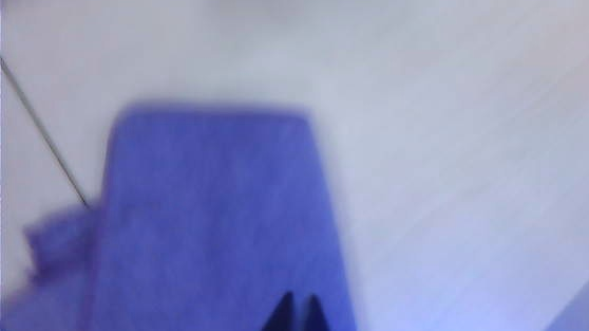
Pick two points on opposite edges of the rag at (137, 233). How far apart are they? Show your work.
Physical span: about 16.7 cm
Edge pixels: (27, 233), (337, 233)
Span in the image = 337 - 27 = 310 px
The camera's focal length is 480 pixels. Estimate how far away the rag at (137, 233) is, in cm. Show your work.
Depth = focal length * physical span / span in the image = 480 * 16.7 / 310 = 25.9 cm
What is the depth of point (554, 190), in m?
0.356
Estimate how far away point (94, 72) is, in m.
0.292
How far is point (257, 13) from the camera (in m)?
0.331
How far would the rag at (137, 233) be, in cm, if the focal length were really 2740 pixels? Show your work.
Depth = focal length * physical span / span in the image = 2740 * 16.7 / 310 = 147.6 cm
